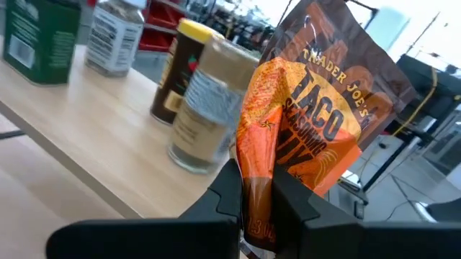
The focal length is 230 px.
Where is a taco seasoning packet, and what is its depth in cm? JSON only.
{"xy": [310, 123], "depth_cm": 10.1}
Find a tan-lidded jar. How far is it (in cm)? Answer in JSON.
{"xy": [205, 108], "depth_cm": 18.6}
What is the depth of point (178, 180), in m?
0.19
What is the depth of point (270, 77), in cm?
9.6
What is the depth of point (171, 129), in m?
0.26
